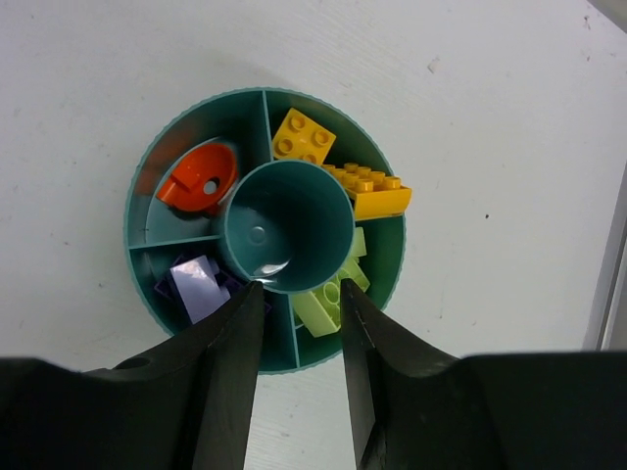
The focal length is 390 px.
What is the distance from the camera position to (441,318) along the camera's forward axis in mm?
342

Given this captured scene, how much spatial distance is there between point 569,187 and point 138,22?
1.394 ft

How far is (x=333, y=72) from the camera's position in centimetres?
31.9

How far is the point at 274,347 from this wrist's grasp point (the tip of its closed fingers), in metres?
0.086

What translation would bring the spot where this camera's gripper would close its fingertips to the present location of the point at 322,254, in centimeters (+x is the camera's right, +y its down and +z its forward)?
(0.9, -1.0, 6.1)

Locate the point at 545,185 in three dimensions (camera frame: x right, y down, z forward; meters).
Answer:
(0.234, -0.053, 0.391)

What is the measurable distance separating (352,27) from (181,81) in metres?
0.151

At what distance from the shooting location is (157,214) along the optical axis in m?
0.245

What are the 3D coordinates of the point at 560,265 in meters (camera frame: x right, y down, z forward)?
(0.251, 0.029, 0.393)

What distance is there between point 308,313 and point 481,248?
8.66 inches

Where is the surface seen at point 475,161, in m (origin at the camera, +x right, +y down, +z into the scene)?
(0.150, -0.072, 0.363)

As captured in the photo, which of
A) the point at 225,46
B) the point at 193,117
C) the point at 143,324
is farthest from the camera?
the point at 225,46

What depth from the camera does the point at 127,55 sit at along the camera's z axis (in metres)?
0.268

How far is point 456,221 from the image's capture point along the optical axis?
0.352 m

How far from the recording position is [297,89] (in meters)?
0.307

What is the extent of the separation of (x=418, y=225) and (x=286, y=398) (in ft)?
0.588

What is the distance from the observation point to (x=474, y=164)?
1.188 feet

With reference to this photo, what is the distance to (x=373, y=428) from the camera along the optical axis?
6.2cm

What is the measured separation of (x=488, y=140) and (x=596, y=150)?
0.491 ft

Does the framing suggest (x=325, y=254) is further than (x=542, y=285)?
No

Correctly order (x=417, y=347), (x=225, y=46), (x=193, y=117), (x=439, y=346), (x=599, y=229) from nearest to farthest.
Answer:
1. (x=417, y=347)
2. (x=193, y=117)
3. (x=225, y=46)
4. (x=439, y=346)
5. (x=599, y=229)

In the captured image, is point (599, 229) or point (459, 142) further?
point (599, 229)

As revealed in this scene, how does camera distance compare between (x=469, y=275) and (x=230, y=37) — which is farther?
(x=469, y=275)

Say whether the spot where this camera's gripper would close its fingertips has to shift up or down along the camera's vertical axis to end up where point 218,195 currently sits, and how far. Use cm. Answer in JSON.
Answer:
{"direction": "up", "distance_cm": 4.5}

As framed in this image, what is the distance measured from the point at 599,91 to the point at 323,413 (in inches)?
17.57

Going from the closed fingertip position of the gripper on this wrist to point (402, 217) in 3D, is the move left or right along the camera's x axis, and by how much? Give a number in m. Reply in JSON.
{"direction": "right", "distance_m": 0.055}

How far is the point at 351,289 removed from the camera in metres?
0.128
